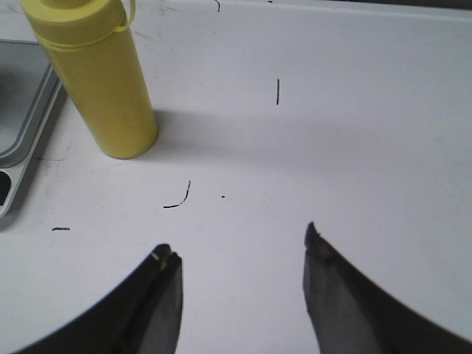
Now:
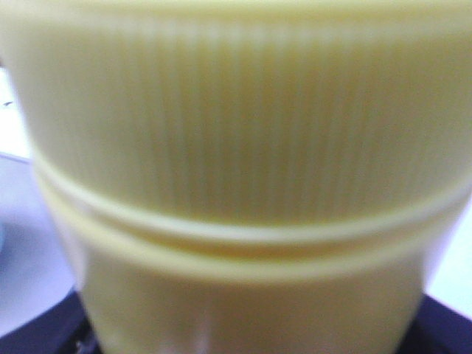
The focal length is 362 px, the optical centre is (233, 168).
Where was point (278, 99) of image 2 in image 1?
out of view
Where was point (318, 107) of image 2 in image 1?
out of view
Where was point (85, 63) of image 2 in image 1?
out of view
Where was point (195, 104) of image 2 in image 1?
out of view
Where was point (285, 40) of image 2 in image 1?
out of view
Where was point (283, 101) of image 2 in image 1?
out of view
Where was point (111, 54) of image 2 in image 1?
out of view
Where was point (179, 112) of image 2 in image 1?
out of view
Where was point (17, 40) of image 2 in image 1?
out of view
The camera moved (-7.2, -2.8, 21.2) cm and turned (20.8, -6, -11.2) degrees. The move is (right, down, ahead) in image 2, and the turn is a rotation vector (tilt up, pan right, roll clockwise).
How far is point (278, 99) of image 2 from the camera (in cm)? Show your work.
Match in image 1: out of view, so can't triangulate
Estimated depth: about 5.8 cm
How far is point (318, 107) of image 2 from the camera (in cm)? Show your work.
Match in image 1: out of view, so can't triangulate
Estimated depth: about 5.9 cm
